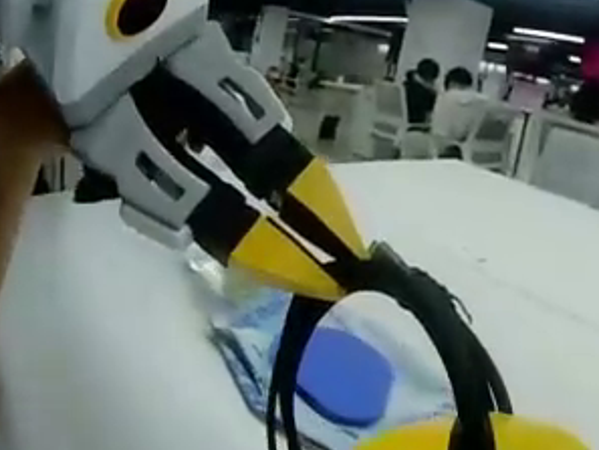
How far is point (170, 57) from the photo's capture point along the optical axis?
0.177 meters

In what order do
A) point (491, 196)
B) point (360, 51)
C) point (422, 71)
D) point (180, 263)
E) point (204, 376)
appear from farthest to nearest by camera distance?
point (360, 51) → point (422, 71) → point (491, 196) → point (180, 263) → point (204, 376)

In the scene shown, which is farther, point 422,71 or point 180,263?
point 422,71

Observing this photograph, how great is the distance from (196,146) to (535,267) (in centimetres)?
51.0

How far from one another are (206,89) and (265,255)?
77 mm

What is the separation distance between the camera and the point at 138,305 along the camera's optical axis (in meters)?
0.407

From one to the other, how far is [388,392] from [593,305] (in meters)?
0.331

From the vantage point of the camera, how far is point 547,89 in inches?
124.53

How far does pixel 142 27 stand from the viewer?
14.4 centimetres

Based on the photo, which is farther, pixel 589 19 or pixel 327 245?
pixel 589 19

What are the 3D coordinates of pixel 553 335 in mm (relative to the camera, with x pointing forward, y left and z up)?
(377, -256, -119)

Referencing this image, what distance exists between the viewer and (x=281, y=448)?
0.259 meters

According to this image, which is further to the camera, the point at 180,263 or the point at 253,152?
the point at 180,263

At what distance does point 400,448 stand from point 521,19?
576.0 centimetres

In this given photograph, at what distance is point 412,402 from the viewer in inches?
11.07

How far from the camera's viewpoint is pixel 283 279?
168 mm

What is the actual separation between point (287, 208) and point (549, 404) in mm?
273

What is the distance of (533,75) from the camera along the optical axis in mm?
3234

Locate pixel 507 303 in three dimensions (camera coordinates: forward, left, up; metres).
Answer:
(0.439, -0.231, -0.092)

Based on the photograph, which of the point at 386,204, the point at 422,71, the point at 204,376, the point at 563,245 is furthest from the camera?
the point at 422,71

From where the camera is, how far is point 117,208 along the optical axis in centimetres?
63.3

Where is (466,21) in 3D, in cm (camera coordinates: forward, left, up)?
(459.6, -188.5, 255.7)

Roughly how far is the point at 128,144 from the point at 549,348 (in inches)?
15.69
